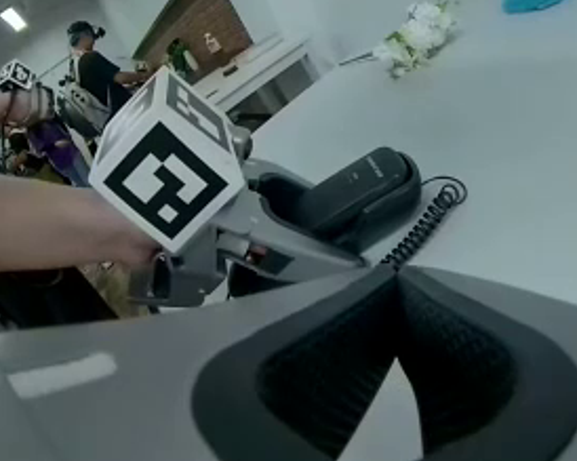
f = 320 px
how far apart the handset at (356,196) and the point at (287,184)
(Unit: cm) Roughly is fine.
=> 7 centimetres
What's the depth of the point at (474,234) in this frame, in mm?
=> 212 millimetres
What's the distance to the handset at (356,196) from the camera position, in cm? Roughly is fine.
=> 24 centimetres
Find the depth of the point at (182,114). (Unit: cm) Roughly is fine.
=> 18 centimetres
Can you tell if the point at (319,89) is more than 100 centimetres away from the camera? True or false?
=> false
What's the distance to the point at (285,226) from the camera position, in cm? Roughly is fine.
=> 24 centimetres
